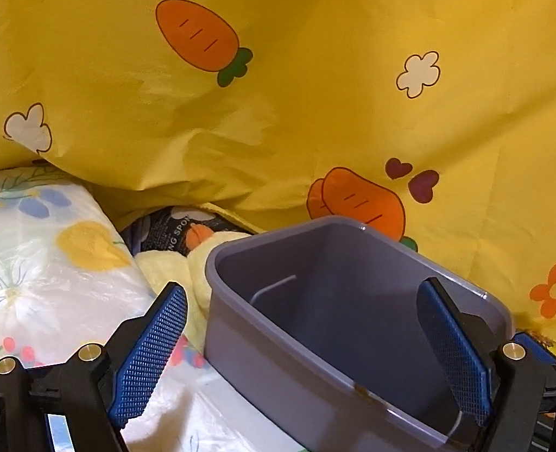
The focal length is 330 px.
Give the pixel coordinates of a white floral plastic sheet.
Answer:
(8,265)

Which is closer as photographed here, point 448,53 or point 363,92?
point 448,53

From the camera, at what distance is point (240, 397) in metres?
0.22

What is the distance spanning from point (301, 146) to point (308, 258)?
22.3 centimetres

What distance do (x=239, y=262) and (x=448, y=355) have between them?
0.632 feet

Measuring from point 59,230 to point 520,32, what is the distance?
56.1 cm

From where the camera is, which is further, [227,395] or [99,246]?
[99,246]

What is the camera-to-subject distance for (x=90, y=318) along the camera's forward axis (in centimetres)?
22.7

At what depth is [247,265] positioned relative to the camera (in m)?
0.27

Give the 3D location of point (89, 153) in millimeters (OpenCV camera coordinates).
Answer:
(-231, -83, 349)

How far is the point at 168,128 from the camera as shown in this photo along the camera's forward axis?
43.9cm

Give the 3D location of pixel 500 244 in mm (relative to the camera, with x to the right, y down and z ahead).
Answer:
(294, 30, 368)

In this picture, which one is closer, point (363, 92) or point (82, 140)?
point (82, 140)

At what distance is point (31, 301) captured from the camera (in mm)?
209

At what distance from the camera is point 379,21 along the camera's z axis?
0.39 m

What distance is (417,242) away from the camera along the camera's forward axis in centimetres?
45.1

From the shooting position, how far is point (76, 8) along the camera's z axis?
0.25 m

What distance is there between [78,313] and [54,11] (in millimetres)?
290
